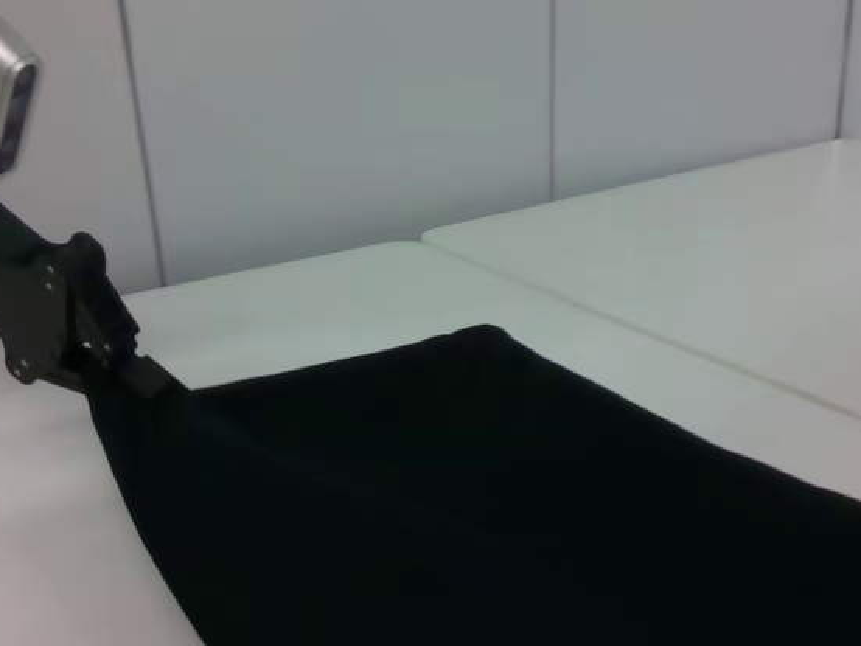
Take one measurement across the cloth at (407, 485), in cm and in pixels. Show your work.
Actual span: about 30.9 cm
Endpoints: (120, 486), (809, 484)
Span in pixels = sqrt((809 - 120)^2 + (486 - 484)^2) = 689 px
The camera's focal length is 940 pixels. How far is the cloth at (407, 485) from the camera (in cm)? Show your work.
Depth = focal length * actual span / span in pixels = 940 * 30.9 / 689 = 42.2 cm
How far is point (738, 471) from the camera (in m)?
0.42
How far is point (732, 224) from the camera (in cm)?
81.6
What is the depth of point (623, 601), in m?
0.34
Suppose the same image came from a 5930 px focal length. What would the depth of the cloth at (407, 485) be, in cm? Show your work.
Depth = focal length * actual span / span in pixels = 5930 * 30.9 / 689 = 265.9 cm
